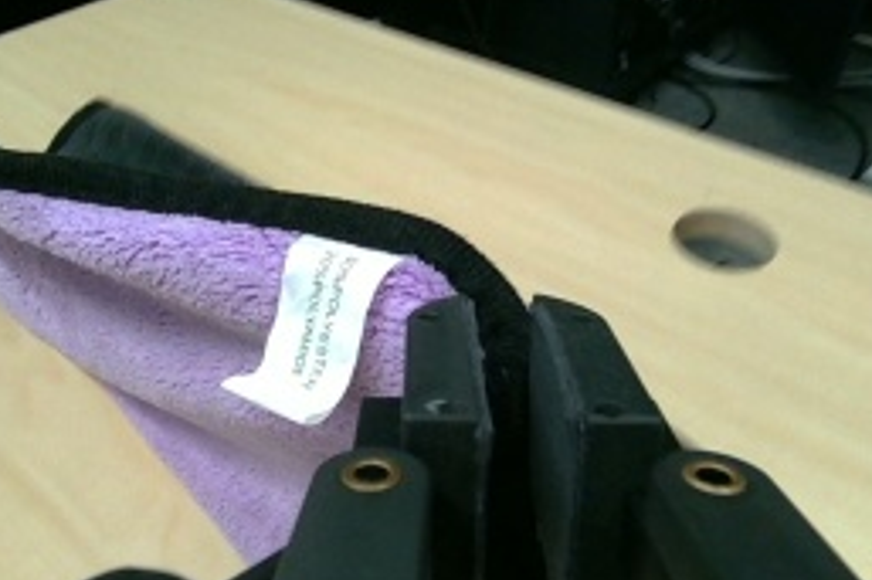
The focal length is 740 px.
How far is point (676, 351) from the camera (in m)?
0.308
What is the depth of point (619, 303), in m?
0.331
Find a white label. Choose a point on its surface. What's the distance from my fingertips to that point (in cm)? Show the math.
Where the fingertips would meet: pixel (484, 344), depth ≈ 11.2 cm
White label: pixel (313, 323), depth ≈ 11.7 cm
Forward = object depth − fingertip depth = 11.7 − 11.2 = 0.5 cm
Right of the fingertips ≈ -2.7 cm
Down from the fingertips ≈ -0.3 cm
Distance = √(forward² + right² + down²) = √(0.5² + (-2.7)² + (-0.3)²) = 2.8 cm
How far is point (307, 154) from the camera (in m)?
0.429
